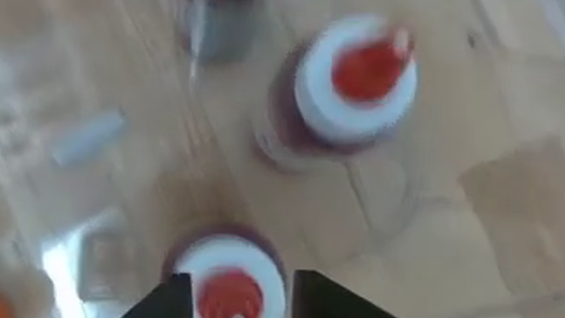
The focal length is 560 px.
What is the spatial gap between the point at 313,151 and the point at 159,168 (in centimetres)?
8.8

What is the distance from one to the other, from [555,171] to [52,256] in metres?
0.21

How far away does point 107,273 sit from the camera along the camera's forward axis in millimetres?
221

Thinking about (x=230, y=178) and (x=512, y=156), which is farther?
(x=512, y=156)

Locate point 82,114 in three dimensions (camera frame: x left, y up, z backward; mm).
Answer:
(84, 18, -225)

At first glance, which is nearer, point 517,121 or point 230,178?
point 230,178

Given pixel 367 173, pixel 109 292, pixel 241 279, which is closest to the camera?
pixel 241 279

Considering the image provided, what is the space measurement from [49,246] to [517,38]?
216mm

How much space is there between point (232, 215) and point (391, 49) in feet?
0.39

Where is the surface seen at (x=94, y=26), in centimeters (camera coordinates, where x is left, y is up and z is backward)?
(7.9, 5.6, -23.0)

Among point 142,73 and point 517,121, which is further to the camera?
point 517,121

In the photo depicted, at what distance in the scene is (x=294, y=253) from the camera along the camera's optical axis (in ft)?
0.77

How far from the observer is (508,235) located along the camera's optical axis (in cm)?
24.9

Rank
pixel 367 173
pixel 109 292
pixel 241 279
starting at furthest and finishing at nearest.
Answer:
pixel 367 173, pixel 109 292, pixel 241 279

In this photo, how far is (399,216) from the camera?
0.796 ft

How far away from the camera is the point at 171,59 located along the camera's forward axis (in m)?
0.23

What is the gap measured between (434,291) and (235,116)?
0.362 ft

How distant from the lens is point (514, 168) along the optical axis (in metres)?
0.25

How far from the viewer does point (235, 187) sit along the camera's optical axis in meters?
0.23

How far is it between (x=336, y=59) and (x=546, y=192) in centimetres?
15.7

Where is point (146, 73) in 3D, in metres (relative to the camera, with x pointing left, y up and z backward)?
(0.058, 0.036, -0.231)

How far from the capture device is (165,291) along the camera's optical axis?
0.300 feet

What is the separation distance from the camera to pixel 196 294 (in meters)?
0.11
